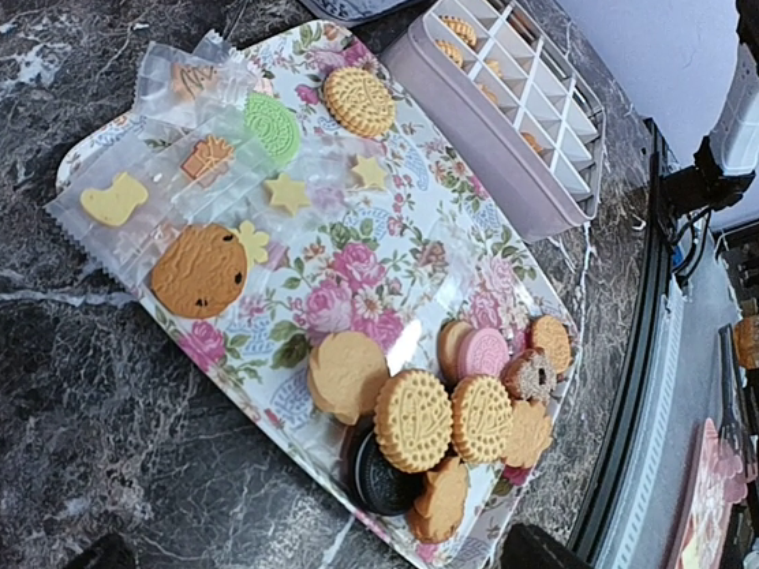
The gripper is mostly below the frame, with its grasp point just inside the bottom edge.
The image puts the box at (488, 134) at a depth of 27.1 centimetres.
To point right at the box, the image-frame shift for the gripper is up.
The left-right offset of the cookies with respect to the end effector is 5.5 centimetres to the right.
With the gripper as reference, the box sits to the right.
